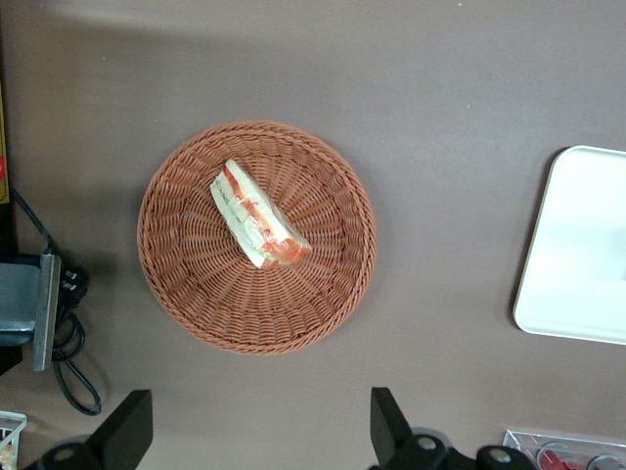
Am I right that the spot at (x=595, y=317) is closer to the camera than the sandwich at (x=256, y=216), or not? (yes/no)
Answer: no
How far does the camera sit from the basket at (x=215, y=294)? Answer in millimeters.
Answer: 525 mm
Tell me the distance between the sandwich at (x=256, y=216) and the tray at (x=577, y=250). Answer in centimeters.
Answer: 44.8 cm
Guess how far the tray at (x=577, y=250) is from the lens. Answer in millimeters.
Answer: 528 mm
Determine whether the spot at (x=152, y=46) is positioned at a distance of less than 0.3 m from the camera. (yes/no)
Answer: no
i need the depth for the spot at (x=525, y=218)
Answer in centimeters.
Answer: 51.9 cm
